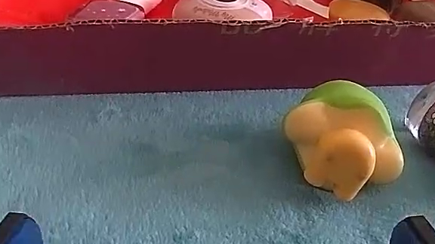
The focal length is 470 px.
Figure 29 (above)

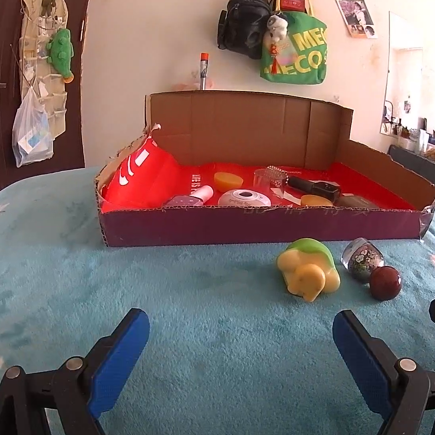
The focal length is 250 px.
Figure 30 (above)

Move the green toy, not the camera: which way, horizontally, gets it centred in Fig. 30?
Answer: left
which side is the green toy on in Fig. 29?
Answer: right
